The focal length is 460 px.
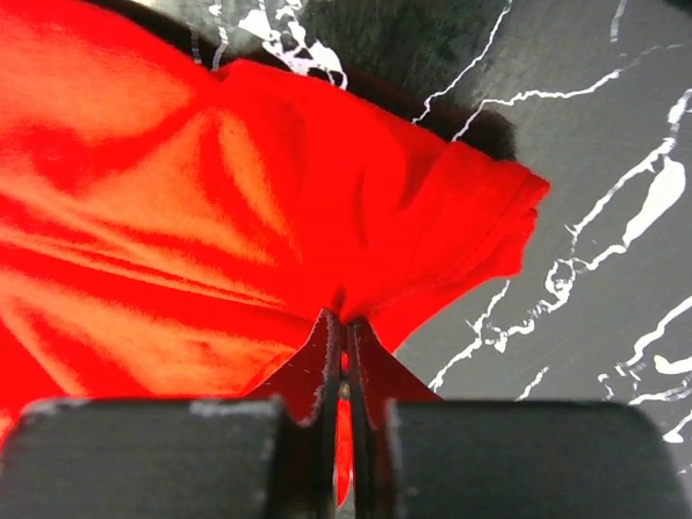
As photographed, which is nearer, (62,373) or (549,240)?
(549,240)

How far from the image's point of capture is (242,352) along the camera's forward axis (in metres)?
0.16

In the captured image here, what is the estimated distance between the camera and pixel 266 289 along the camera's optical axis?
14.2cm

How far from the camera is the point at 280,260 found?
0.14 meters

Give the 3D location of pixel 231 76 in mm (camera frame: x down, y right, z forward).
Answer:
(-46, -29, 114)

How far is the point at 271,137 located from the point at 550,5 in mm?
73

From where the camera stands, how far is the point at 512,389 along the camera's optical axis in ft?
0.61

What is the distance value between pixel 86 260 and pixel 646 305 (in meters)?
0.19

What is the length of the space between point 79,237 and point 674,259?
186 mm

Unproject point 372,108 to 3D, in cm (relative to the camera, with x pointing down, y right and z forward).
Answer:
(-3.9, 0.7, 11.6)

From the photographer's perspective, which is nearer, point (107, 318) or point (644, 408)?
point (107, 318)

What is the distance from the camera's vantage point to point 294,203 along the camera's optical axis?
126 mm

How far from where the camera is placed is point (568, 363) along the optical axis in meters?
0.17

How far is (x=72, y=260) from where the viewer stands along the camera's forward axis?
146 millimetres

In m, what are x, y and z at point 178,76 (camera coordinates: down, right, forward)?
(-0.046, -0.042, 0.113)

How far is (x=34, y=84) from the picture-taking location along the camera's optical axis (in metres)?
0.12

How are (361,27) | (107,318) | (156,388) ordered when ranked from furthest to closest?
(156,388) → (107,318) → (361,27)

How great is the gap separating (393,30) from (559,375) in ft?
0.47

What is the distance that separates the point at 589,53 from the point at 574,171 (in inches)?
1.23

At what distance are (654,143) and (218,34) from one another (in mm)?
117

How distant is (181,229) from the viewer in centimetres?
13.2

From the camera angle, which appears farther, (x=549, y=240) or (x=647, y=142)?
(x=549, y=240)

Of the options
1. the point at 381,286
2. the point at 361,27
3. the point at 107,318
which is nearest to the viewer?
the point at 361,27
